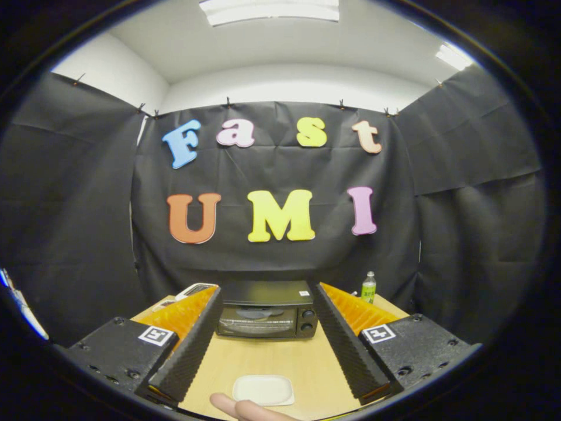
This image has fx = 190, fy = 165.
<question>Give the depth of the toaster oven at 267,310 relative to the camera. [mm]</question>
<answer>482 mm</answer>
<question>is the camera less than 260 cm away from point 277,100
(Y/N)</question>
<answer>Y</answer>
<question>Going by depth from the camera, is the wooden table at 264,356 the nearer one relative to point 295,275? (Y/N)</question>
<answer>Y</answer>
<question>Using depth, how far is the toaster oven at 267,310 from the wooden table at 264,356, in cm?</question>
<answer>18 cm</answer>
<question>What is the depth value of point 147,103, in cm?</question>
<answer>103 cm</answer>
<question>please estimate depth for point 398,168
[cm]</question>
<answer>107 cm</answer>
